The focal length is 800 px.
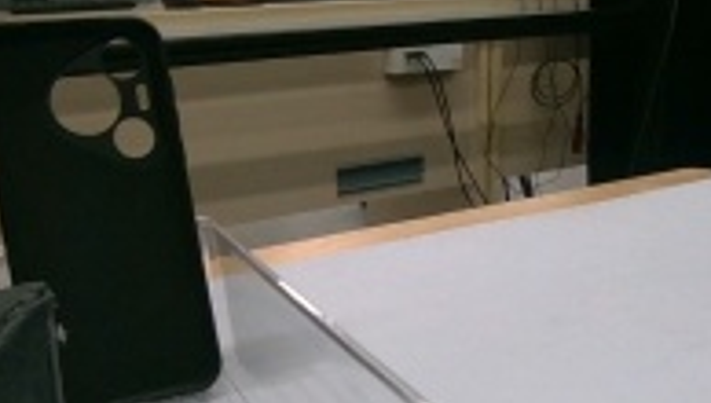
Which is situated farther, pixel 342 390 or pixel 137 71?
pixel 137 71

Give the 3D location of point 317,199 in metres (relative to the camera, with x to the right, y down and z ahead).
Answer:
(-0.081, -0.001, 1.683)

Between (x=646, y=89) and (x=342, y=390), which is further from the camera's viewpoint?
(x=646, y=89)

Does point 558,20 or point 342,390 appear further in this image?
point 558,20

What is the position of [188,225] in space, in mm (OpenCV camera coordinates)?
(-73, 11, 350)

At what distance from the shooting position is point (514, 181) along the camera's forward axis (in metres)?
1.882

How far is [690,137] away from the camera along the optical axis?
1605mm

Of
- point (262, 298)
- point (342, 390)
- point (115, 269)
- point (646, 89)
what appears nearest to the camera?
point (342, 390)

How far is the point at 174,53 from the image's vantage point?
1163 millimetres

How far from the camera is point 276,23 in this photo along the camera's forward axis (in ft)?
4.912

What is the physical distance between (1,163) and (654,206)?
46.1 cm

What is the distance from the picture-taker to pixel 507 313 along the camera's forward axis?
0.423 m

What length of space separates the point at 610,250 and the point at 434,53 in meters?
1.217

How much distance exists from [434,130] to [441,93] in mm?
80

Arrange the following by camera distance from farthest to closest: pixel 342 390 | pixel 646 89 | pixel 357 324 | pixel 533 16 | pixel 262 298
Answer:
pixel 646 89 > pixel 533 16 > pixel 357 324 > pixel 262 298 > pixel 342 390

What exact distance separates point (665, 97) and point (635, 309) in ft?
4.112

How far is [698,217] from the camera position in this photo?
571 millimetres

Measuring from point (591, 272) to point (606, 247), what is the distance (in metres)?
0.048

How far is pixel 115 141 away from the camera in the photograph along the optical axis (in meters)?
0.348

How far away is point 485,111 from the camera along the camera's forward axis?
1.801 m

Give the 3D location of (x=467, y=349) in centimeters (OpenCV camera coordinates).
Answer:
(5.4, 7.3, 38.4)

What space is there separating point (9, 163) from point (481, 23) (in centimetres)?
113.8

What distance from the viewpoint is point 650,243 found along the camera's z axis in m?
0.520
